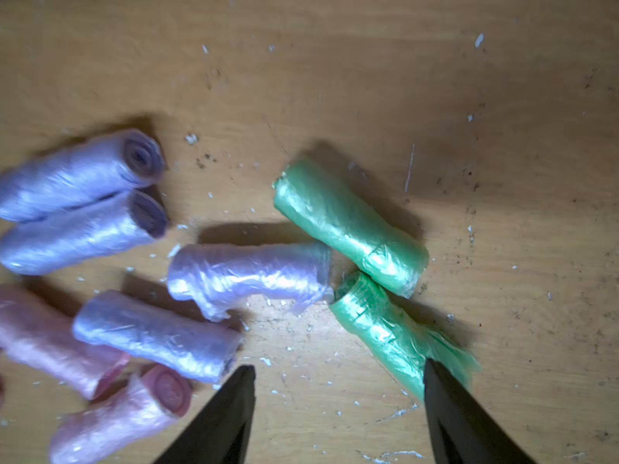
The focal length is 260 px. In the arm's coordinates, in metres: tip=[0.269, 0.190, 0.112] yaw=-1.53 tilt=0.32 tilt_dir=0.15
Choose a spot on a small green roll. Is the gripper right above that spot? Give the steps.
Small green roll: at (399, 340)
Going straight down, the gripper lands at: (339, 288)
Gap right in the image: about 0.040 m
Gap up in the image: about -0.029 m
Image right, in the arm's axes = (cos(yaw), sin(yaw)) = (cos(-1.53), sin(-1.53)) = (0.041, -0.999)
Image up, in the arm's axes = (-sin(yaw), cos(yaw)) = (0.999, 0.041)
Move = gap right * image right + gap up * image up = 0.040 * (0.041, -0.999) + (-0.029) * (0.999, 0.041) = (-0.027, -0.041) m
Goal = tip + move = (0.269, 0.190) + (-0.027, -0.041) = (0.242, 0.149) m
Distance to move = sqrt((-0.027)^2 + (-0.041)^2) = 0.049 m
Lined up (within 0.02 m)? 0.049 >= 0.02, so no
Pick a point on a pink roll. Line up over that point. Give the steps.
Pink roll: at (25, 340)
Going straight down, the gripper lands at: (339, 288)
Gap right in the image: about -0.223 m
Gap up in the image: about -0.037 m
Image right, in the arm's axes = (cos(yaw), sin(yaw)) = (cos(-1.53), sin(-1.53)) = (0.041, -0.999)
Image up, in the arm's axes = (-sin(yaw), cos(yaw)) = (0.999, 0.041)
Move = gap right * image right + gap up * image up = -0.223 * (0.041, -0.999) + (-0.037) * (0.999, 0.041) = (-0.046, 0.221) m
Goal = tip + move = (0.269, 0.190) + (-0.046, 0.221) = (0.223, 0.411) m
Distance to move = sqrt((-0.046)^2 + 0.221^2) = 0.226 m
Already lined up (within 0.02 m)? 0.226 >= 0.02, so no
